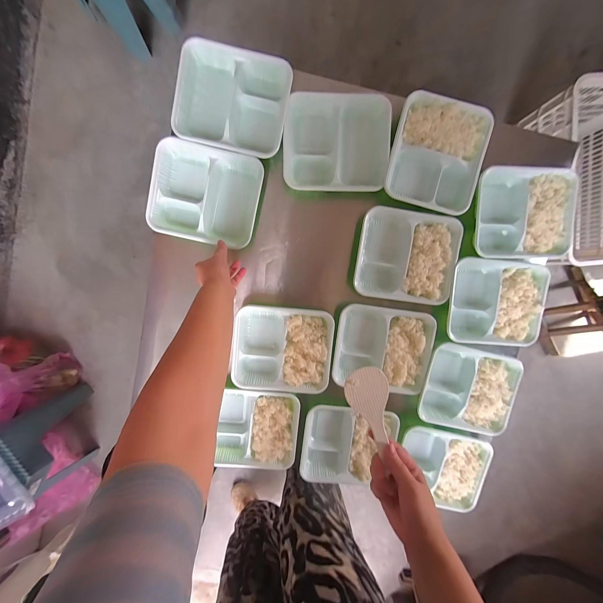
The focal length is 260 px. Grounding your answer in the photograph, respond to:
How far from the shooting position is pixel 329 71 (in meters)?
0.968

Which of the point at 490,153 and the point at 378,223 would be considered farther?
the point at 490,153

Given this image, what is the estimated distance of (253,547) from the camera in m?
0.705

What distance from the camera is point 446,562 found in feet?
1.052

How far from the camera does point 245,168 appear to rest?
1.789 ft

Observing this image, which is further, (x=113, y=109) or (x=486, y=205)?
(x=113, y=109)

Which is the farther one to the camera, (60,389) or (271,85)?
(60,389)

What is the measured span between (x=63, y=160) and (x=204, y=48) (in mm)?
930

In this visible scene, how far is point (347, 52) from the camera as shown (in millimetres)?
1046

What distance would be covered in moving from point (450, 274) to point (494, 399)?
31.3cm

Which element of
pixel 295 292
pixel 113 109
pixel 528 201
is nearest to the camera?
pixel 528 201

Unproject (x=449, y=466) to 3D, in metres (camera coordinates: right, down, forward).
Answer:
(0.359, 0.399, 0.624)

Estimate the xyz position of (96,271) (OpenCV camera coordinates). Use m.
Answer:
(-0.851, -0.122, 1.068)

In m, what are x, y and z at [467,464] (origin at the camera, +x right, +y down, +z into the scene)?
(0.401, 0.395, 0.624)

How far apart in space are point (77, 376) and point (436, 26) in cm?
196.4

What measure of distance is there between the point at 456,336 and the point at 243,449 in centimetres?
58.0

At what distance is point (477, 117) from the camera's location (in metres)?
0.521

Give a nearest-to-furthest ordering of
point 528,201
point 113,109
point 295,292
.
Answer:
point 528,201
point 295,292
point 113,109

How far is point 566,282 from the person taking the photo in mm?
1115

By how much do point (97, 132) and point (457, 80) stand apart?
1.451 meters

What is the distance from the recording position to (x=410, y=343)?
591 millimetres

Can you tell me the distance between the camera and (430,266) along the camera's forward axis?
0.561 metres

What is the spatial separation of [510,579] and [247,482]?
1528 mm
